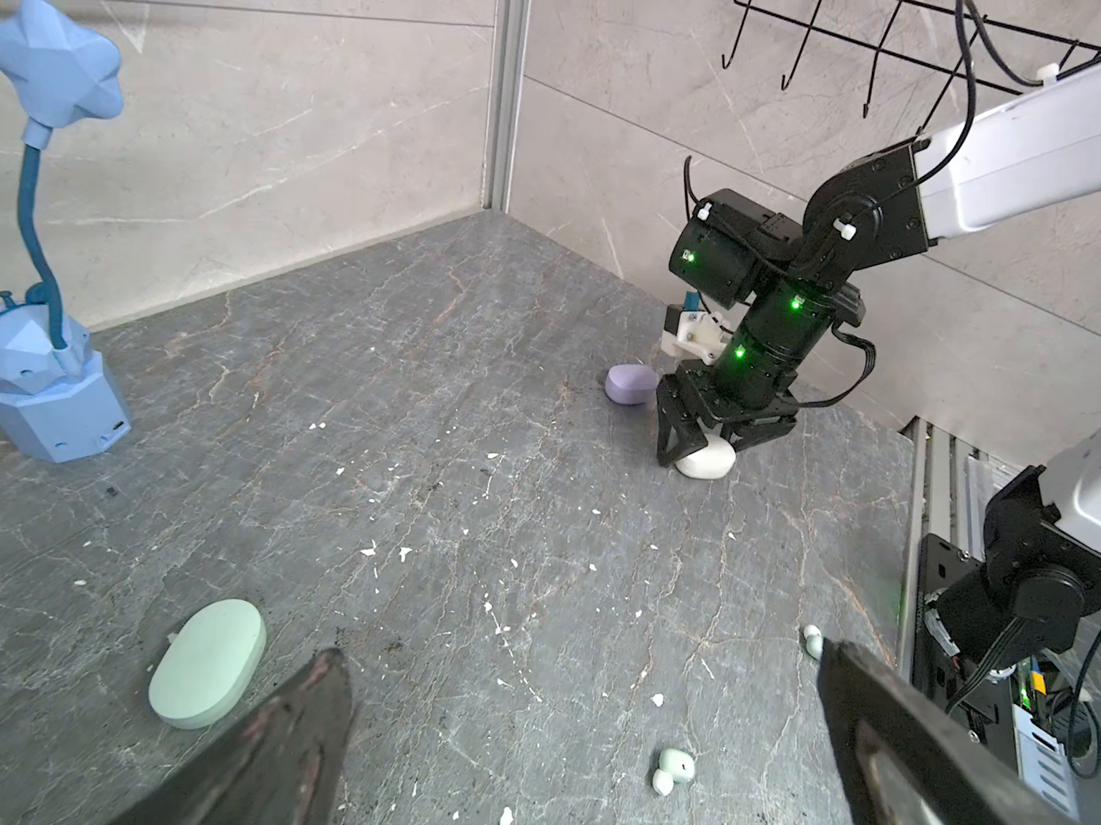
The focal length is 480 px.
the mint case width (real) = 4.6 centimeters.
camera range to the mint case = 25.8 centimeters.
